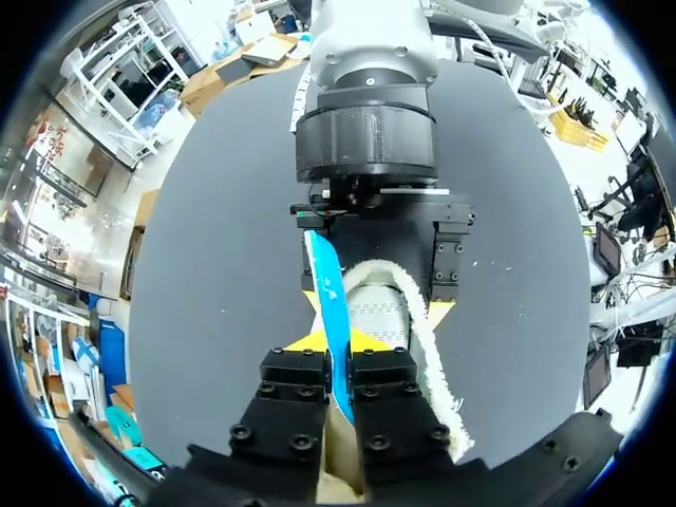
Does the surface at [168, 298] lie farther from the camera than the surface at [391, 114]?
=> Yes.
Would you say the surface at [479, 346] is behind the surface at [182, 105], depth-wise, from the camera's view?
=> No.
For this image, is the camera closer to the surface at [266, 124] or not, when compared with the surface at [390, 339]?
=> No.
So how far away from us is the surface at [462, 264] in this picture in cm?
=> ~18.5cm.
